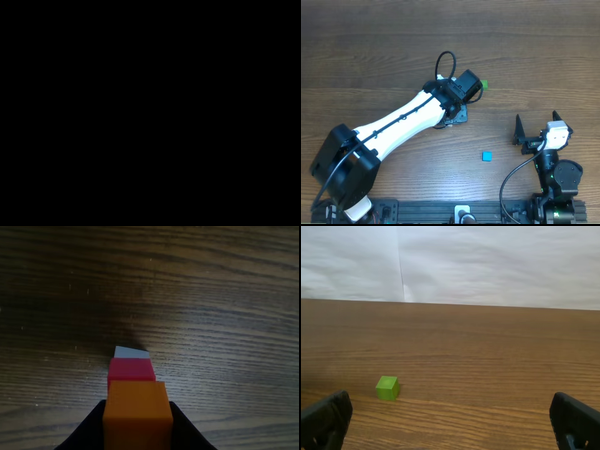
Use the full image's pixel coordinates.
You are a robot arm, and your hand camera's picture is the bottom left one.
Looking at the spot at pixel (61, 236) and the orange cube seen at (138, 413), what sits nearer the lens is the orange cube seen at (138, 413).
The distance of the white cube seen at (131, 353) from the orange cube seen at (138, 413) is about 77 millimetres.
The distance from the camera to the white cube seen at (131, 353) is 153 millimetres.
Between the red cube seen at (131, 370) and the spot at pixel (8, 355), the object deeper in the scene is the spot at pixel (8, 355).
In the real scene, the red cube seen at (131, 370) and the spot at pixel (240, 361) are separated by 99 millimetres, point to point.
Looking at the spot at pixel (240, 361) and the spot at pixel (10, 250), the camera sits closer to the spot at pixel (10, 250).
